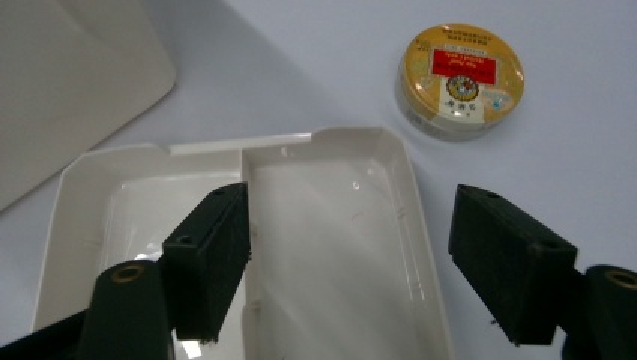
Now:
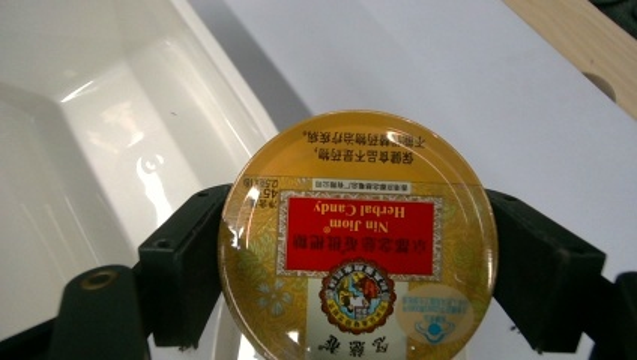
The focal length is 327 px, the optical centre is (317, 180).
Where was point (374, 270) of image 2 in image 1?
moved
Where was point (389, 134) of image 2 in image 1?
moved
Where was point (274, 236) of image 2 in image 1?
moved
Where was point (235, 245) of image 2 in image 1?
moved
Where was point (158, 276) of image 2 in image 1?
on the gripper
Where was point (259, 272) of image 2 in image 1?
moved
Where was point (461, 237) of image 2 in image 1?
moved
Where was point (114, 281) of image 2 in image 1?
on the gripper
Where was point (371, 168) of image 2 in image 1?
moved
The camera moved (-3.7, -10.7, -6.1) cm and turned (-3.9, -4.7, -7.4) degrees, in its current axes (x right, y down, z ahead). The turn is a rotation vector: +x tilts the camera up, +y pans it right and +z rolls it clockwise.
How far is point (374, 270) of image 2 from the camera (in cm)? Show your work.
In image 1: it moved, so can't triangulate
Depth ≈ 7.7 cm
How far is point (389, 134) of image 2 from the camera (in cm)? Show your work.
In image 1: it moved, so can't triangulate
Depth ≈ 8.2 cm
